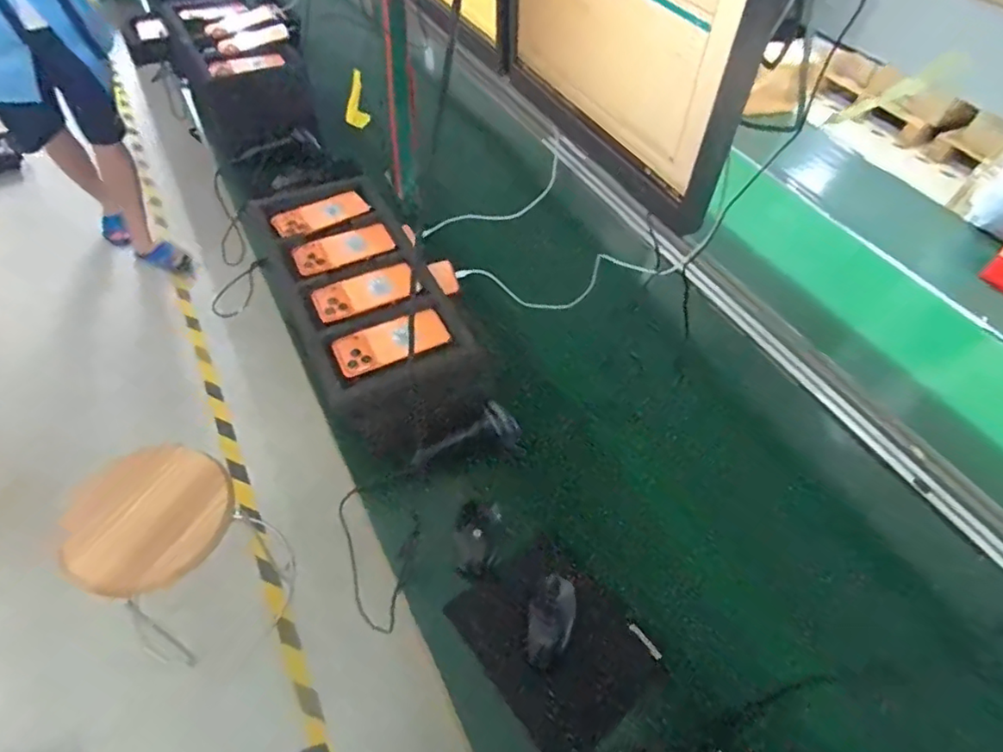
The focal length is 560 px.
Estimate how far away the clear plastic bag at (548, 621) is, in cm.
72.1
